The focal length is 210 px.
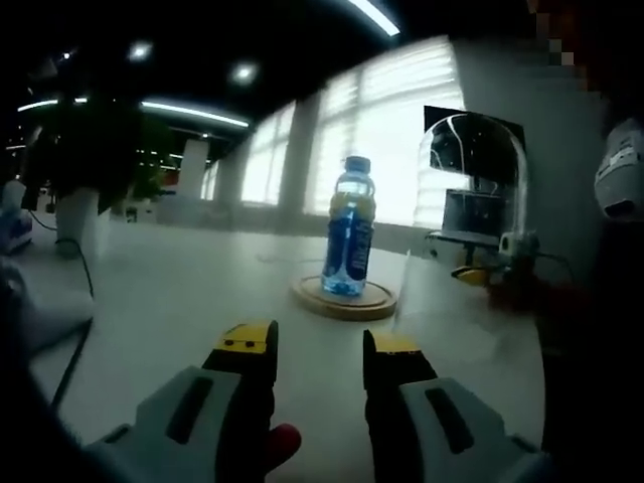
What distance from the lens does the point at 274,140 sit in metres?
3.505

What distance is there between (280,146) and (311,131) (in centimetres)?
85.7

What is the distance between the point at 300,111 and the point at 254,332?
11.472ft

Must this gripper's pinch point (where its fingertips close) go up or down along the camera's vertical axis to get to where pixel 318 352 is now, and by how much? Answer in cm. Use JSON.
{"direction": "down", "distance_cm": 6.3}

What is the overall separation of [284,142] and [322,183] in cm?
139.3

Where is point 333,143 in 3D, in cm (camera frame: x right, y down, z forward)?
(7.6, -103.6, 230.4)

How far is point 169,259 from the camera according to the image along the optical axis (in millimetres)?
386

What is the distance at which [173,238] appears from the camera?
0.620m

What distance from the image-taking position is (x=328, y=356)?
17.5 centimetres

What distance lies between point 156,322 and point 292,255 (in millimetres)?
545

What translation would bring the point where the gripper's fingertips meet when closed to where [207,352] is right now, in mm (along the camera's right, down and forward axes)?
(-101, 54, 18)

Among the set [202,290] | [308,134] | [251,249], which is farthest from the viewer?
[308,134]

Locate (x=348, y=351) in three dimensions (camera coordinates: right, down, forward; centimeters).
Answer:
(2.1, 11.7, 18.6)

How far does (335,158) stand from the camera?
88.99 inches

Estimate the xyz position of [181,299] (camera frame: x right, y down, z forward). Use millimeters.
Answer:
(-194, 88, 226)

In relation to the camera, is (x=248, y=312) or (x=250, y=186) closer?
(x=248, y=312)

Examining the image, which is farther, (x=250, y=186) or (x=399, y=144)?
(x=250, y=186)

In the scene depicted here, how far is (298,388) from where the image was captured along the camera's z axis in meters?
0.126

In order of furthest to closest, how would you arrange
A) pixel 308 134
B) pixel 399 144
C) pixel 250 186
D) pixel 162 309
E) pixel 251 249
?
pixel 250 186 > pixel 308 134 > pixel 399 144 > pixel 251 249 > pixel 162 309

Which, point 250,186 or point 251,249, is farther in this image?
point 250,186

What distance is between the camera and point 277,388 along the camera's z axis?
122mm

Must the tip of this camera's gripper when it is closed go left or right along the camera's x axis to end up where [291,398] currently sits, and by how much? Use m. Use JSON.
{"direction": "left", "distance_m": 0.022}

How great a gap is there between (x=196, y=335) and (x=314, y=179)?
2471 mm

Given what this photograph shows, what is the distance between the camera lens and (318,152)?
2.493 m

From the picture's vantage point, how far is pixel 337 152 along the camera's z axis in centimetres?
223.6

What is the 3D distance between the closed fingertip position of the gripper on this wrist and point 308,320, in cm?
13.8

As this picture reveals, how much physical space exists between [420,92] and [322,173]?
141.7 centimetres
